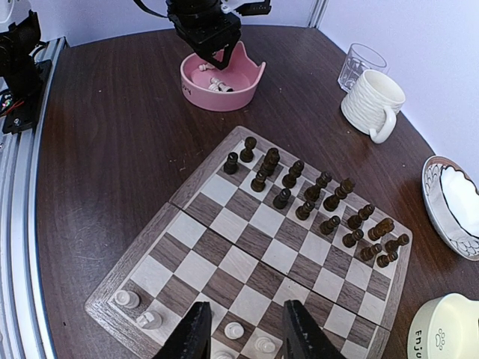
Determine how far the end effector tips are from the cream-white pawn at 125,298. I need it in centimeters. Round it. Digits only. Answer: 15
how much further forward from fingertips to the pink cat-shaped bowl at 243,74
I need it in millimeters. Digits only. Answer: 401
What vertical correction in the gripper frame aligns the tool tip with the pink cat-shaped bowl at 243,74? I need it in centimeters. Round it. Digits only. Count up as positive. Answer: 8
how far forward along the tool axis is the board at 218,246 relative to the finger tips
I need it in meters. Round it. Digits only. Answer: 0.13
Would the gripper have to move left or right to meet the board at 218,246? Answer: left
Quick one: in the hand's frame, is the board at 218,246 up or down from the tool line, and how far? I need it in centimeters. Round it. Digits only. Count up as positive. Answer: -7
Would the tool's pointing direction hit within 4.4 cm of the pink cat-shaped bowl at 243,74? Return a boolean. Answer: false
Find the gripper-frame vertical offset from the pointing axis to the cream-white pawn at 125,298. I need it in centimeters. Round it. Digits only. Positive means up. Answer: -9
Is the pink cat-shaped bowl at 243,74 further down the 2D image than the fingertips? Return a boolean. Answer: false
